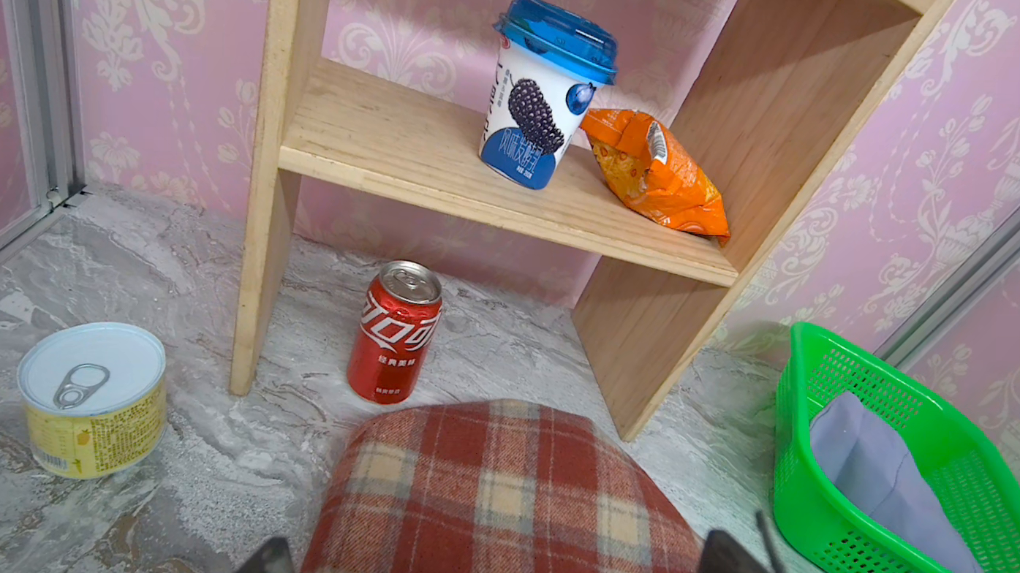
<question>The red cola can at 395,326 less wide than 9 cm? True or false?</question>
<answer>True.</answer>
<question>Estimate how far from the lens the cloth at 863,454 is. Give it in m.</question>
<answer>Approximately 0.515 m.</answer>
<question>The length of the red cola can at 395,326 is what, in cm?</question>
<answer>Approximately 12.2 cm.</answer>
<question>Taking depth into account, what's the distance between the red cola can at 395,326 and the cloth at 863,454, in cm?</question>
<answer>Approximately 49.8 cm.</answer>
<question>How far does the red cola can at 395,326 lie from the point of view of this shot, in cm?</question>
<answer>Approximately 40.1 cm.</answer>
